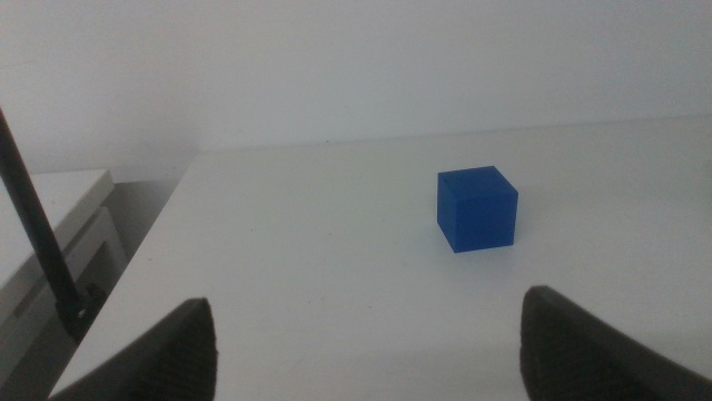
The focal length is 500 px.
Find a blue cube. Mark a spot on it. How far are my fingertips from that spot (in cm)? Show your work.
Where the fingertips would meet: at (372, 332), depth ≈ 11.9 cm
Blue cube: at (478, 196), depth ≈ 39.2 cm
Ahead = object depth - fingertip depth = 39.2 - 11.9 = 27.3 cm
Right of the fingertips ≈ 9.2 cm
Down from the fingertips ≈ -3.4 cm
Total distance = √(ahead² + right² + down²) = √(27.3² + 9.2² + (-3.4)²) = 29.0 cm
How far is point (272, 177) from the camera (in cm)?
57.5
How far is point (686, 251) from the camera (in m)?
0.397
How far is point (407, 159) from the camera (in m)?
0.588
